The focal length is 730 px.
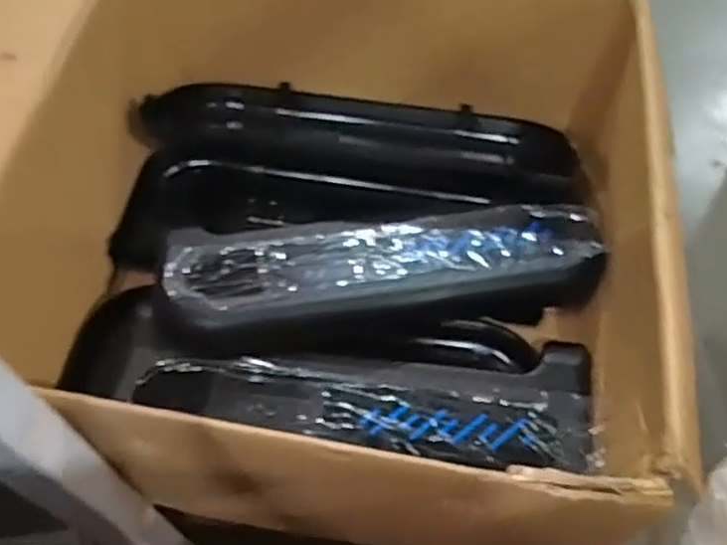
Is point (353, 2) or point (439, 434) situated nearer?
point (439, 434)

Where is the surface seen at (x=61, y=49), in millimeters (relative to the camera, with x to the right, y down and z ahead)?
(-274, -203, 670)

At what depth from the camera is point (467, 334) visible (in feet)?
2.479

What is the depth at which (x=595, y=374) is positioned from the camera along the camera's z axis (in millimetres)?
747

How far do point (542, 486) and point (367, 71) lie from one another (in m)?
0.615

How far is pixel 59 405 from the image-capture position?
0.491 meters

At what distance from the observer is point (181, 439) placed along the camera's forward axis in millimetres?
527

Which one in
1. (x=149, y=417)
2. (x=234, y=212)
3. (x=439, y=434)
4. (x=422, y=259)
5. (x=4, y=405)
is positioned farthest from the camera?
(x=234, y=212)

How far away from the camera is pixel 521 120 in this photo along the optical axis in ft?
2.961

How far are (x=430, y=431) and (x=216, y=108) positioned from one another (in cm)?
48.3

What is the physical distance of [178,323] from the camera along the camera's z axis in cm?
70.8

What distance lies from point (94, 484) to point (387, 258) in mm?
353

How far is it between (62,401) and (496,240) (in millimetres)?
457

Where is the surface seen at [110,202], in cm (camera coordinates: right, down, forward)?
(-27.2, -7.6, 79.4)

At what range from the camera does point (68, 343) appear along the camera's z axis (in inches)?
29.46

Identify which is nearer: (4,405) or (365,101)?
(4,405)

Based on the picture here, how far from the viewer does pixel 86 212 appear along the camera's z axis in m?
0.740

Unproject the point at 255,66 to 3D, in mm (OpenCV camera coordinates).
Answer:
(-139, -265, 938)

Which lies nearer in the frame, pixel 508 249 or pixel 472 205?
pixel 508 249

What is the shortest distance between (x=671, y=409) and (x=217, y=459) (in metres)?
0.327

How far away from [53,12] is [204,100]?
0.781ft

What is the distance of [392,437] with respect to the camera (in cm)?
68.8

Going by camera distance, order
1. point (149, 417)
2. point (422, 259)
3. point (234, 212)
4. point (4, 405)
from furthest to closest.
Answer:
point (234, 212) > point (422, 259) > point (149, 417) > point (4, 405)
